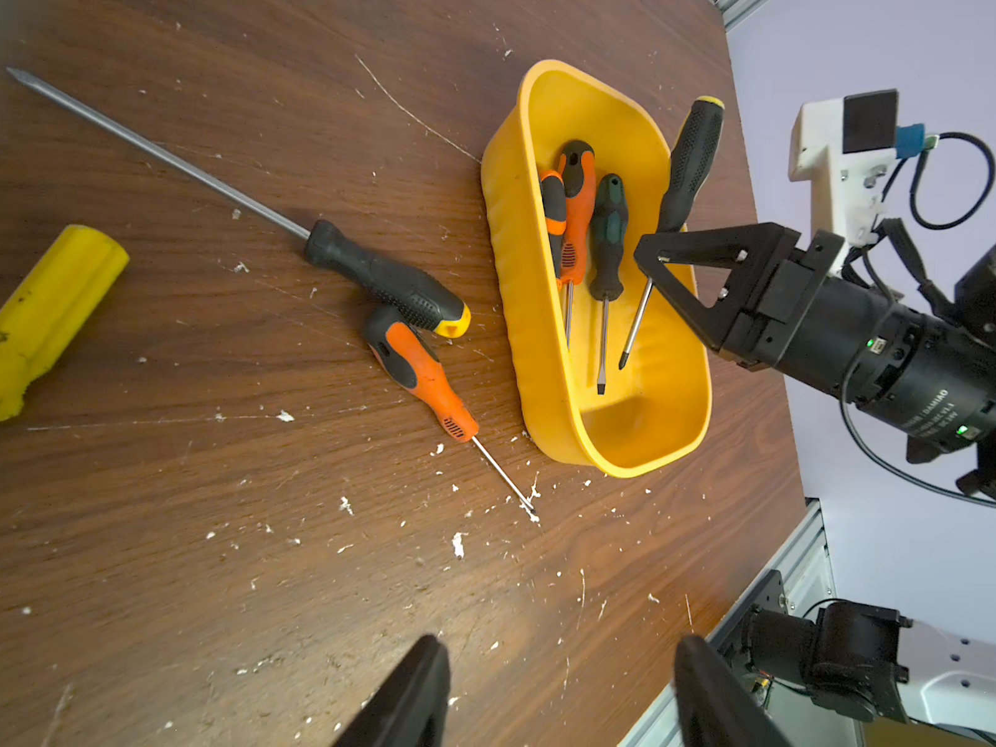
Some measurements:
(1) Vertically, in the gripper's view, how far is the small orange-and-black screwdriver at x=400, y=348 from the jaws' center line? Answer in millimeters.
Solution: Approximately 13 millimetres up.
(2) Are the gripper and the black-and-yellow screwdriver at x=404, y=286 aligned to within 40 millimetres? Reply YES or NO.
Solution: NO
(3) Tell me how much farther the gripper must advance to line up with the yellow-handled screwdriver at x=60, y=299. Answer in millimeters.
Solution: I'd say 83 millimetres.
(4) To center the yellow-handled screwdriver at x=60, y=299 on the gripper's axis, what sideways and vertical motion is required? Answer in millimeters.
Solution: 173 millimetres to the left and 53 millimetres up, then it's aligned.
(5) Sideways, where's the small orange-and-black screwdriver at x=400, y=348 compared to the fingertips? Answer in millimeters.
Solution: Roughly 82 millimetres to the left for the small orange-and-black screwdriver at x=400, y=348.
(6) How far should the end effector advance along its axis to be level with the black-and-yellow screwdriver at x=404, y=286? Answer in millimeters.
Solution: The black-and-yellow screwdriver at x=404, y=286 is 164 millimetres ahead.
